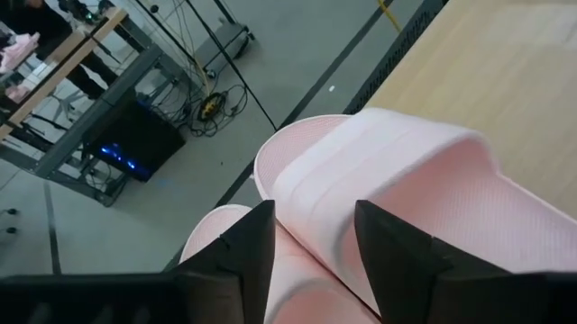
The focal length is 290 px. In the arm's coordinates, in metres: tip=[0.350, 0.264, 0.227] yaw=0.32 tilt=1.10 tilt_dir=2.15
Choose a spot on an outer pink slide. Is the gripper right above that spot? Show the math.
Outer pink slide: at (311, 300)
Going straight down, the gripper lands at: (330, 229)
Gap right in the picture: about -0.018 m
Gap up in the picture: about -0.020 m
Picture right, in the arm's axes = (cos(yaw), sin(yaw)) = (cos(0.32), sin(0.32)) = (0.949, 0.315)
Picture up, in the arm's axes = (-sin(yaw), cos(yaw)) = (-0.315, 0.949)
Move = gap right * picture right + gap up * picture up = -0.018 * (0.949, 0.315) + (-0.020) * (-0.315, 0.949) = (-0.011, -0.025) m
New position = tip + move = (0.350, 0.264) + (-0.011, -0.025) = (0.339, 0.239) m
Length of the move = sqrt((-0.011)^2 + (-0.025)^2) = 0.027 m
Lined up (within 0.02 m)? 0.027 >= 0.02, so no
